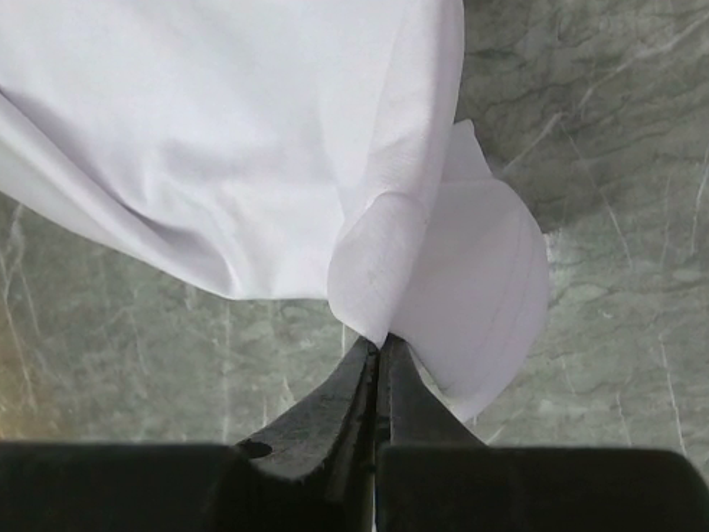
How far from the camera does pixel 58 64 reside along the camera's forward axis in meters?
0.313

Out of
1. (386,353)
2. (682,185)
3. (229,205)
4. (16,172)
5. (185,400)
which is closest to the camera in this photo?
(386,353)

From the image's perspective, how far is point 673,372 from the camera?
230 mm

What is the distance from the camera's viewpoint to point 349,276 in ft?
0.480

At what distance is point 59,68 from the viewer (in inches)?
12.35

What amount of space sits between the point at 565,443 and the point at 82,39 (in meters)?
0.316

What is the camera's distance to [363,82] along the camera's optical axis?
0.796ft

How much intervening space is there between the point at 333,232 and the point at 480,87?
96mm

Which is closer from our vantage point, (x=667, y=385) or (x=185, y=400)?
(x=667, y=385)

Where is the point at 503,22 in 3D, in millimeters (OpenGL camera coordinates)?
(57, 93, -214)

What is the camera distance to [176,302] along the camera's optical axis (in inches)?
14.09

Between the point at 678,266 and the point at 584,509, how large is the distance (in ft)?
0.716

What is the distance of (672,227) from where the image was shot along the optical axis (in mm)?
211

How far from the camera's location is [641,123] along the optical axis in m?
0.204

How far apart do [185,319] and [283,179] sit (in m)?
0.130

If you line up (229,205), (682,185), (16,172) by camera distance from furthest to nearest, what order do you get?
(16,172) > (229,205) > (682,185)

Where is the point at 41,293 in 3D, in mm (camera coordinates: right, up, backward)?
(-223, -20, -421)

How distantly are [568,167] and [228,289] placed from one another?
188mm

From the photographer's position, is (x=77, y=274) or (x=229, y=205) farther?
(x=77, y=274)

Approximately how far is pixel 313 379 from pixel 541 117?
0.628 ft

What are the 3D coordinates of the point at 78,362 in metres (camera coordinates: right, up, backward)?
(-0.202, -0.071, -0.432)

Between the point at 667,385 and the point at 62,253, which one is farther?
the point at 62,253

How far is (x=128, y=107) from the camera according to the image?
30.5 cm
